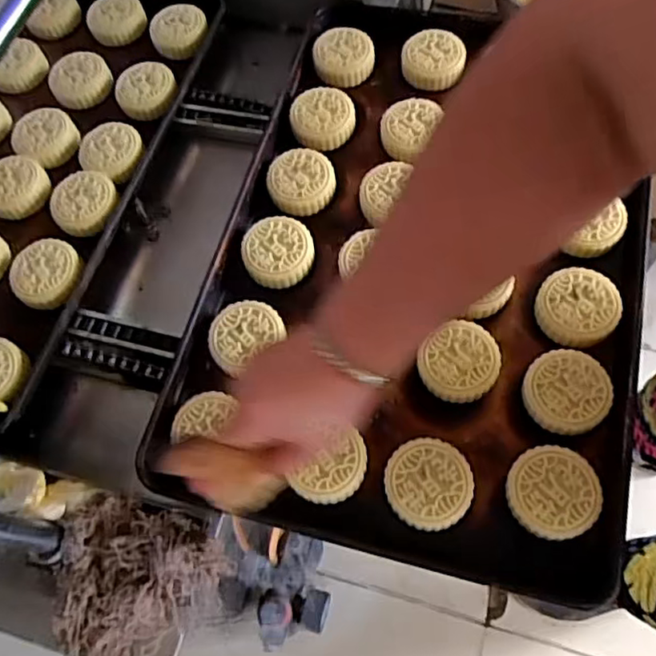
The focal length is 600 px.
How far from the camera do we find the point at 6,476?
55.1 centimetres

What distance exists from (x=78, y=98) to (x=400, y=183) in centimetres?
41.2

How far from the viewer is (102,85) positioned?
0.737m

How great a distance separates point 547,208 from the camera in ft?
1.028

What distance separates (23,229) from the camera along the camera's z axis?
0.677 metres

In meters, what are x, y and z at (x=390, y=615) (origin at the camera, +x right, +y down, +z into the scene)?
(0.109, 0.499, 1.054)

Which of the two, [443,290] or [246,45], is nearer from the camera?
[443,290]

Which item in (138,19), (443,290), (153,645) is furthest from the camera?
(138,19)

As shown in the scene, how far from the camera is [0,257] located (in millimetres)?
646

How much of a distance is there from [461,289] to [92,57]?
2.039 feet

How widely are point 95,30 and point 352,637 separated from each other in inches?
39.70

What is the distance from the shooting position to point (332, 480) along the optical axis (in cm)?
50.4

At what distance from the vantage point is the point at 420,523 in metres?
0.484

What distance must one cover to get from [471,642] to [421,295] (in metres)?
0.918

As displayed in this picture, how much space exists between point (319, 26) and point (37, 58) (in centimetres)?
36.5

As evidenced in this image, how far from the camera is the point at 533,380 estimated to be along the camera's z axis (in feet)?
1.707

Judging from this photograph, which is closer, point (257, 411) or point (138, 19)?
point (257, 411)

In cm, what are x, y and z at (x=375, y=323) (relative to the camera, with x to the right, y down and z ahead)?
(2.8, -0.3, 36.1)

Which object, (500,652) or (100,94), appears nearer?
(100,94)

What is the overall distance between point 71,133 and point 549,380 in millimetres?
590

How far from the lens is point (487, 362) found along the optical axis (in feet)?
1.735

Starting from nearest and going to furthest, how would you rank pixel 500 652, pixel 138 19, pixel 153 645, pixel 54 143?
1. pixel 153 645
2. pixel 54 143
3. pixel 138 19
4. pixel 500 652

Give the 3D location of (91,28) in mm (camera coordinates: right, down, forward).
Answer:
(-302, -383, 775)
